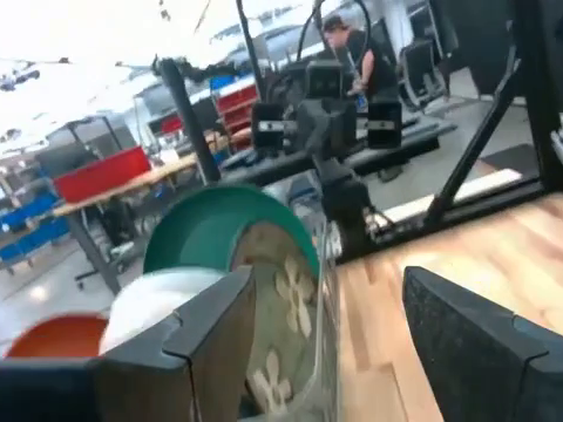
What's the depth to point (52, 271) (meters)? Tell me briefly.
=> Depth: 4.76 m.
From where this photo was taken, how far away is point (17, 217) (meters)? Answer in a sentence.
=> It's roughly 4.19 m from the lens.
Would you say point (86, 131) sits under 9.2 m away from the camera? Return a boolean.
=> True
